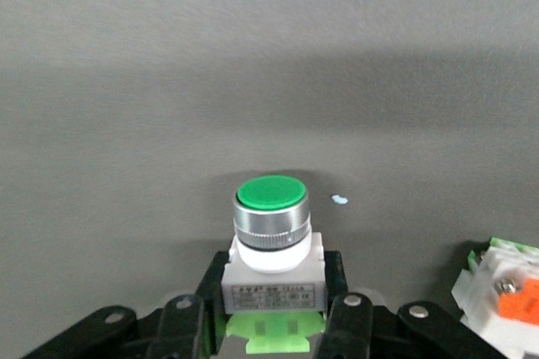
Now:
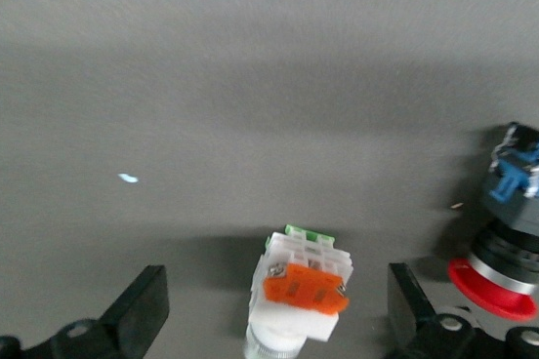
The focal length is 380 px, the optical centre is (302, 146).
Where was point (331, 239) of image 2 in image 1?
[537, 250]
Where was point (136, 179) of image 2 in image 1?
[346, 200]
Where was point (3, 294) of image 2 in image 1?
hidden
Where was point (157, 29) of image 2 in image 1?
[391, 46]
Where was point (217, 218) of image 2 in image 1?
[423, 234]
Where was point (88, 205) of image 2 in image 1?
hidden
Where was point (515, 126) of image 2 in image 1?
out of view
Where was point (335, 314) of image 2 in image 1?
out of view
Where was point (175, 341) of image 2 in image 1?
out of view
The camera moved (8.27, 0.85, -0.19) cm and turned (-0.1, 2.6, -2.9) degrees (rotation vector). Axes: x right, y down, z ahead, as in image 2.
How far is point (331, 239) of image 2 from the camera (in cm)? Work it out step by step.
Match in image 1: (537, 250)
Lens distortion: small
Without the rotation = (537, 250) rotated by (0.1, -2.6, 2.9) degrees = (508, 258)
Parallax in x = 508 - 331 = 177 px
Pixels from centre = 508 - 302 = 206 px
Depth = (focal length * move right - pixels from centre * move ahead) / parallax = (380 * 8.27 - 206 * (-0.19)) / 177 = (3142.6 - (-39.14)) / 177 = 3181.74 / 177 = 18.0 cm
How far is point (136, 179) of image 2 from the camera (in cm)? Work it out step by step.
Match in image 1: (346, 200)
Lens distortion: small
Without the rotation = (346, 200) rotated by (0.1, -2.6, 2.9) degrees = (326, 201)
Parallax in x = 326 - 136 = 190 px
Pixels from centre = 326 - 302 = 24 px
Depth = (focal length * move right - pixels from centre * move ahead) / parallax = (380 * 8.27 - 24 * (-0.19)) / 190 = (3142.6 - (-4.56)) / 190 = 3147.16 / 190 = 16.6 cm
